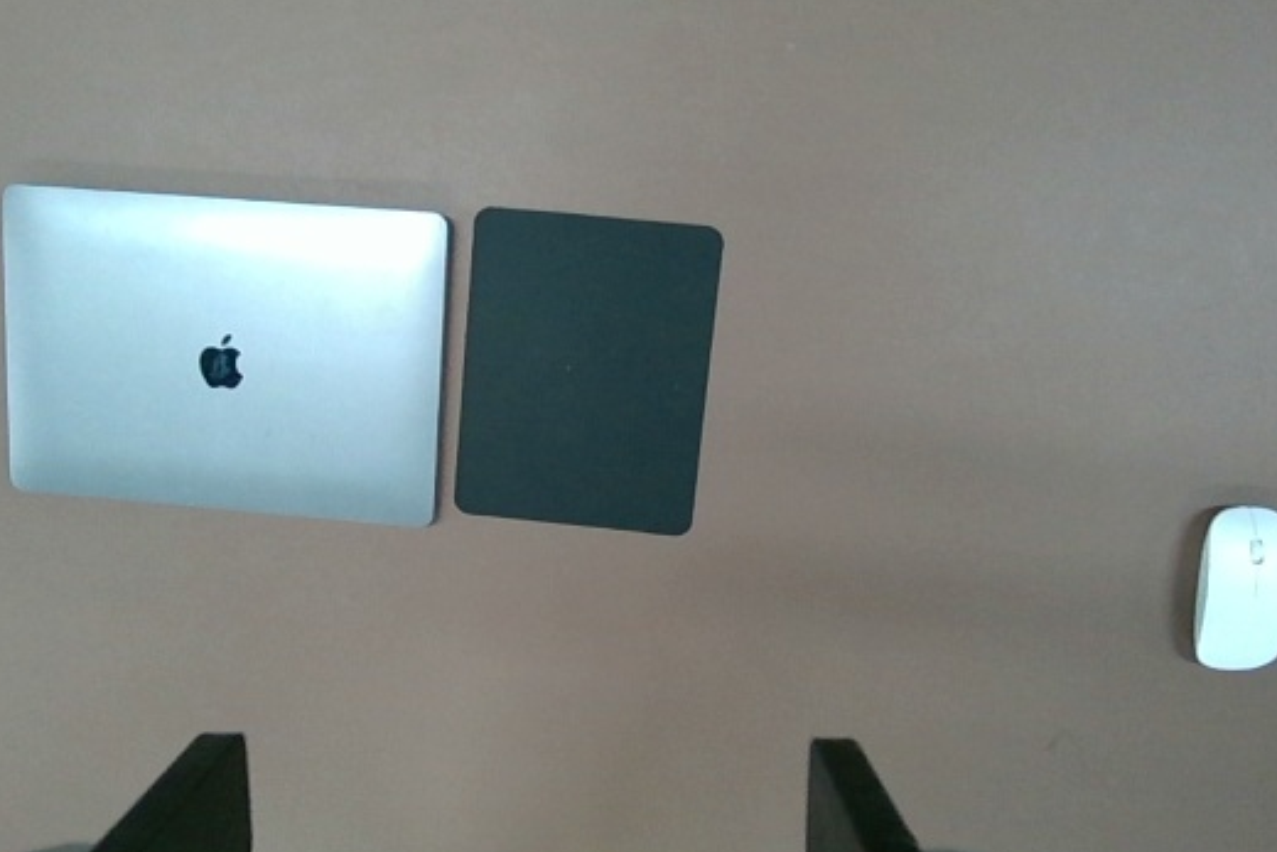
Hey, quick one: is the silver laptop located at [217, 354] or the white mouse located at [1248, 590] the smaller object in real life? white mouse
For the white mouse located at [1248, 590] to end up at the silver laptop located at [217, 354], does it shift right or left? left
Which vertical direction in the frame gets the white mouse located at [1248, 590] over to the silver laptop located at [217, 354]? up
